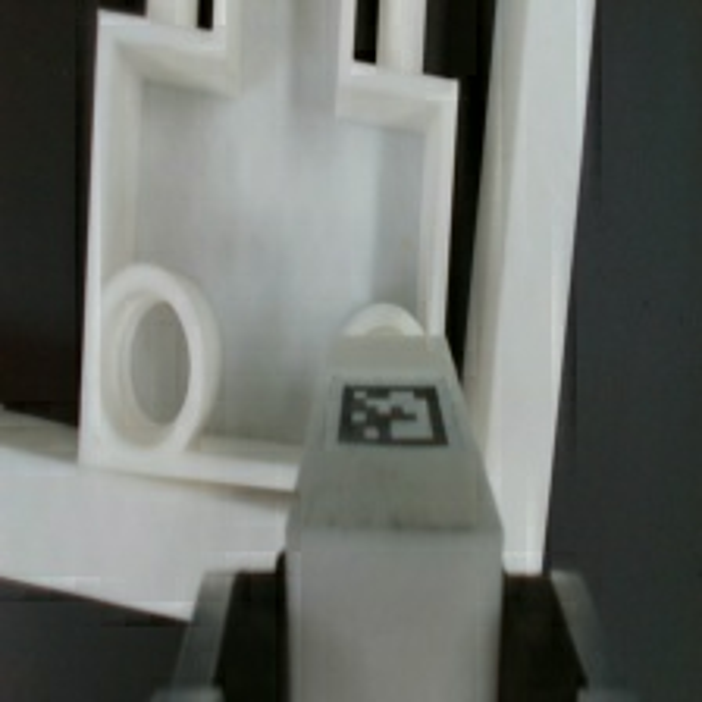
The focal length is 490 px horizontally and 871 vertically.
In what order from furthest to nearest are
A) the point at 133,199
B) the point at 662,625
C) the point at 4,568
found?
the point at 662,625
the point at 133,199
the point at 4,568

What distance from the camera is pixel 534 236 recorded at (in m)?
0.149

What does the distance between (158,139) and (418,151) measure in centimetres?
8.9

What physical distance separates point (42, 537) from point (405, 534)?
0.123m

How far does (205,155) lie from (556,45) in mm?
113

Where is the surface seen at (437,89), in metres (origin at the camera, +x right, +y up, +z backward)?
(0.024, 0.042, -0.145)

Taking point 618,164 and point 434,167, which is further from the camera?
point 618,164

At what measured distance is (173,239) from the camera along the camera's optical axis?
169 mm

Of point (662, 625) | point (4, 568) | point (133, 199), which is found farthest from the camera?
point (662, 625)

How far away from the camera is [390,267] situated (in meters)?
0.174

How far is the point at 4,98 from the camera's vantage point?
0.165 m

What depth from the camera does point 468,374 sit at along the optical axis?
0.170 meters

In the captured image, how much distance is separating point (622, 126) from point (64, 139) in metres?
0.195

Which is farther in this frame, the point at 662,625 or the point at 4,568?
the point at 662,625

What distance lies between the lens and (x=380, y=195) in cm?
17.3

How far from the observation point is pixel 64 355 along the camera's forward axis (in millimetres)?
169

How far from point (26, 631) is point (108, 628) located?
2.7 centimetres

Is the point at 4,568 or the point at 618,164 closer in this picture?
the point at 4,568

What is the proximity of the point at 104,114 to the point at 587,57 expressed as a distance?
141mm

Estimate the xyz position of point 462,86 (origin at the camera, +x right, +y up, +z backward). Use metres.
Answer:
(0.038, 0.052, -0.176)

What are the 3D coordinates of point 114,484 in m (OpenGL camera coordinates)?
(-0.069, -0.022, -0.143)

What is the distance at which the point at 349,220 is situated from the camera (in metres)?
0.173

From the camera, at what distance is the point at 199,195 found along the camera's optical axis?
0.552 feet
